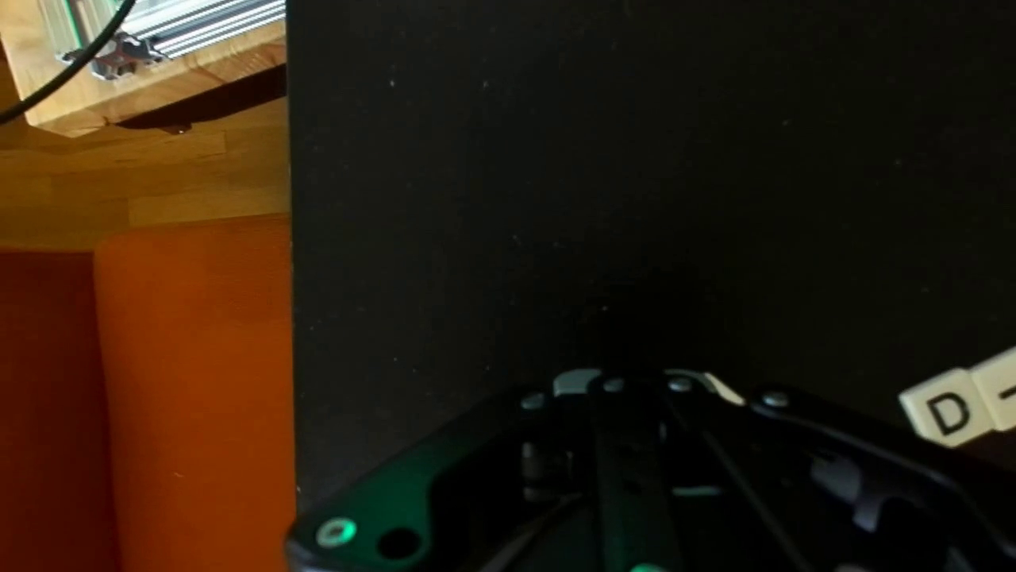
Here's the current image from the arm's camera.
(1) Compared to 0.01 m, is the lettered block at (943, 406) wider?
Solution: Yes.
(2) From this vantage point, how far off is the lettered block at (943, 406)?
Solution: About 168 mm from the camera.
